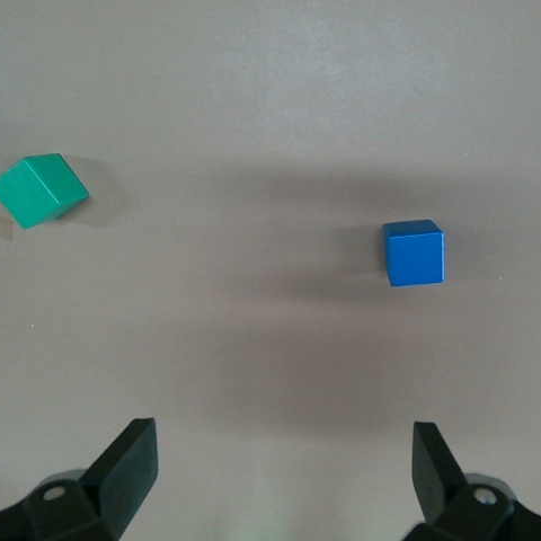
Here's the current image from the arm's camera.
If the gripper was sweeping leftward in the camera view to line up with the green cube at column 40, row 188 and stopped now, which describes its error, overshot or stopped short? stopped short
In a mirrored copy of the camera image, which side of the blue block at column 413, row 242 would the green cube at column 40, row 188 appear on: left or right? right
